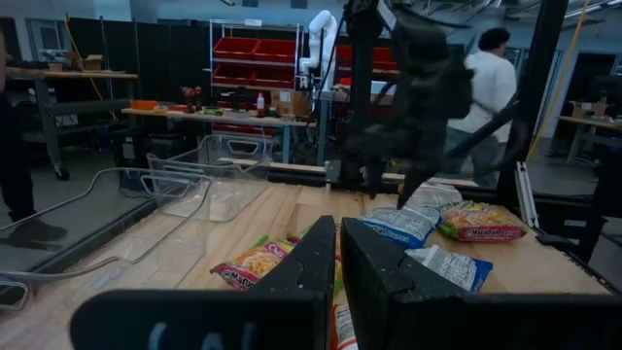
How far is pixel (34, 124) from me, looking through this camera in m? Answer in JSON.
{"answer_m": 3.58}
Identify whichever of pixel (592, 52) and pixel (52, 166) lies farther from the camera. Answer in JSON.
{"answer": "pixel (592, 52)"}
camera to pixel (280, 106) longer than camera to pixel (488, 238)? Answer in JSON.
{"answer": true}
Pixel (120, 40) is how far from the camera in m? Answer in JSON.
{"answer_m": 4.03}
From where this photo was taken, how far away is pixel (433, 202) in m? Answer in JSON.
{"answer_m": 0.66}
